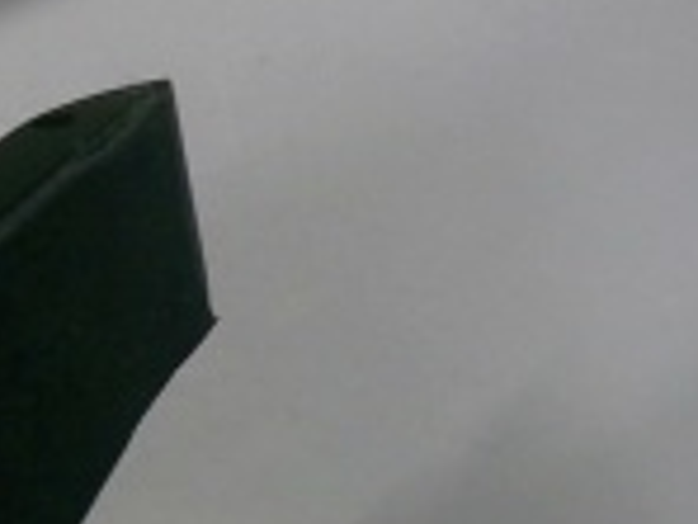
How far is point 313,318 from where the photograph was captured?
0.160m

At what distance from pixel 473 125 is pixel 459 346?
0.139ft

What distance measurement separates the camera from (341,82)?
0.185 meters

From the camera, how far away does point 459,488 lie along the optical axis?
14.3 centimetres

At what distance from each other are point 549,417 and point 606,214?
0.036 m

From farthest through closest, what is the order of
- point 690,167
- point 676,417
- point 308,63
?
point 308,63, point 690,167, point 676,417

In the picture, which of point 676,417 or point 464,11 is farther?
point 464,11

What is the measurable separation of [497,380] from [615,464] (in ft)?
0.069

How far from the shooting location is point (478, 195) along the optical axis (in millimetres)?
168

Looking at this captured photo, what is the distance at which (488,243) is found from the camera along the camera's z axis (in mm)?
163

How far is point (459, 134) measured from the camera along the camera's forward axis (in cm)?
17.6

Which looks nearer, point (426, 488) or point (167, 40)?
point (426, 488)

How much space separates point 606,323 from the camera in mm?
152

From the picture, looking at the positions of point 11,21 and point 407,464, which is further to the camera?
point 11,21

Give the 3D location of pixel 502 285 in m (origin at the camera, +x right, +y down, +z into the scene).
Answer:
(0.024, 0.004, 0.159)

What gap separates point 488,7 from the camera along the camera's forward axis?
19.1 cm

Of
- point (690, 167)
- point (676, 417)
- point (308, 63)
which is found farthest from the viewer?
point (308, 63)

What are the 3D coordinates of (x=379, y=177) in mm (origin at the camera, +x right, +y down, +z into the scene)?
(6, -14, 173)

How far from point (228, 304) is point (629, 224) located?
6.3cm

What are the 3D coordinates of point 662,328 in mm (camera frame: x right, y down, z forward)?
(47, 10, 151)

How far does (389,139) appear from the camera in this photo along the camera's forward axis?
0.177 metres

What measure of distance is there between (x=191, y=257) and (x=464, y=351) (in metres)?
0.062
